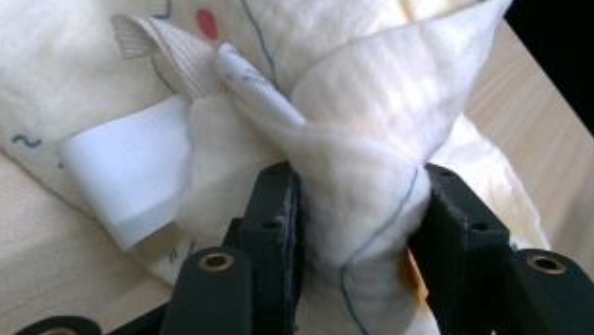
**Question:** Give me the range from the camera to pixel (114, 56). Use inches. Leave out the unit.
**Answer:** 5.0

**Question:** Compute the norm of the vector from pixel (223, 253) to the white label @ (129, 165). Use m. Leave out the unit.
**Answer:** 0.047

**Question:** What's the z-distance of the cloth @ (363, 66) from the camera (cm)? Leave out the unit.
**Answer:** 9.2

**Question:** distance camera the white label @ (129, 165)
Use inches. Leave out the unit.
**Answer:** 4.1

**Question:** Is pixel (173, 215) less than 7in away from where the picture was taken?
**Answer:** Yes.

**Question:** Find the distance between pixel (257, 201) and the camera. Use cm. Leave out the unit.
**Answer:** 8.3

